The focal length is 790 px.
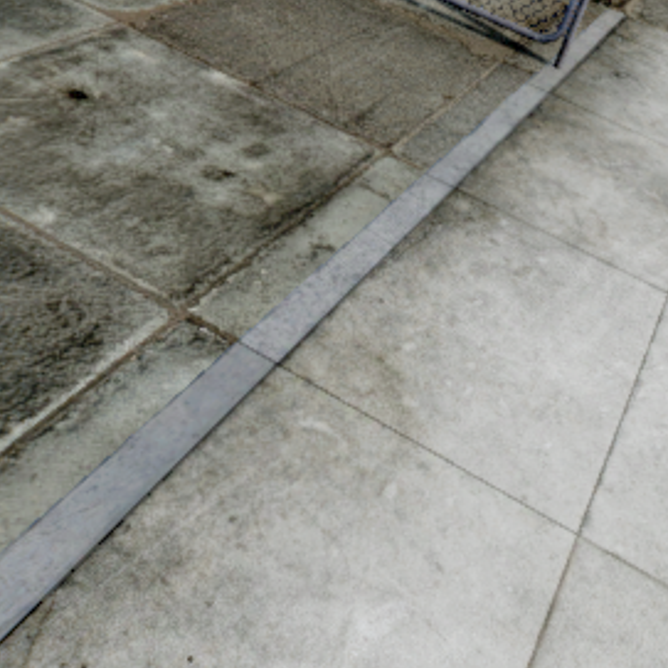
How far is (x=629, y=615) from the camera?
266cm

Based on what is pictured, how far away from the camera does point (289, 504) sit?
2738 mm

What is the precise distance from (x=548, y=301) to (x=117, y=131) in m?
2.39

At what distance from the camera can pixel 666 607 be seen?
8.89 feet

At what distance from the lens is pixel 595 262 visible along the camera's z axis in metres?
4.21

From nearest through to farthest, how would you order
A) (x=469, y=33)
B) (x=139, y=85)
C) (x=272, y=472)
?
(x=272, y=472) < (x=139, y=85) < (x=469, y=33)

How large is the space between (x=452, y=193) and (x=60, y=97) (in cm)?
218

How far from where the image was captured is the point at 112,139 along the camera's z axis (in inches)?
163

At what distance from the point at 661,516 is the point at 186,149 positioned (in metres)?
2.92

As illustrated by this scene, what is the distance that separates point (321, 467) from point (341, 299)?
95 cm

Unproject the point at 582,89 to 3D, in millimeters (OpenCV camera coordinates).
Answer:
(1952, -1903, 5946)

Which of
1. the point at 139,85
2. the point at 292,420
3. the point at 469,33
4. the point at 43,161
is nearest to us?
the point at 292,420

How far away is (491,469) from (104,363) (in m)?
1.52

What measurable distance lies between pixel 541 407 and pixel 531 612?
0.97 m

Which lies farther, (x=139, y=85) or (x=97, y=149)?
(x=139, y=85)

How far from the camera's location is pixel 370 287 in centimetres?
368

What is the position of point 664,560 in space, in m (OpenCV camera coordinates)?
(1.23, 0.84, 2.85)

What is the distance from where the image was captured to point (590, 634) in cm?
258

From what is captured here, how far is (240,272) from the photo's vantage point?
3.58 m

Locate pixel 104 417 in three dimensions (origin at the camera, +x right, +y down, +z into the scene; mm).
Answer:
(-792, 291, 2863)

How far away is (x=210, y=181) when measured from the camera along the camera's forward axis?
404cm

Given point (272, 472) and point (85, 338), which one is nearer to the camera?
point (272, 472)

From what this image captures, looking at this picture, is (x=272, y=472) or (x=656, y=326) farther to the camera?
(x=656, y=326)
